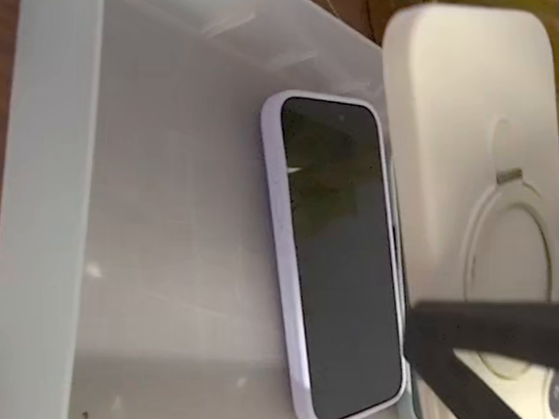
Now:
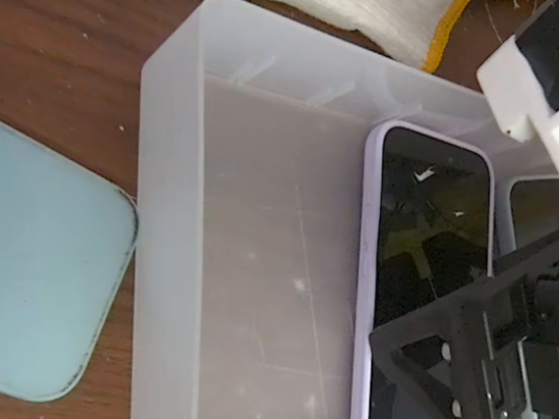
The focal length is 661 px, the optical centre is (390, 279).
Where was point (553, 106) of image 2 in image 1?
moved
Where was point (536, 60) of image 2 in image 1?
moved
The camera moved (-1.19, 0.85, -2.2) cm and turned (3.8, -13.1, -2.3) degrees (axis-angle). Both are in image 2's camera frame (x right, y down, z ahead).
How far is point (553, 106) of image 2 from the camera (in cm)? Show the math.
Same point in image 1: it moved, so can't triangulate
Estimated depth ≈ 21.9 cm
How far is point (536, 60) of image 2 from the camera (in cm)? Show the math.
Same point in image 1: it moved, so can't triangulate
Estimated depth ≈ 21.9 cm
